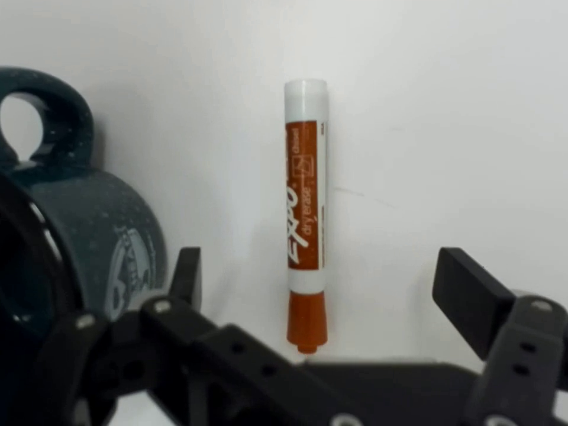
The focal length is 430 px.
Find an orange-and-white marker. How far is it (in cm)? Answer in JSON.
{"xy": [306, 101], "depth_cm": 17.6}
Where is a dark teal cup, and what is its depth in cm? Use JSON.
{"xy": [4, 243], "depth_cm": 18.6}
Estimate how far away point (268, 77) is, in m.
0.20
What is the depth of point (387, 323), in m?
0.20
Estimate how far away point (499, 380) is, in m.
0.08
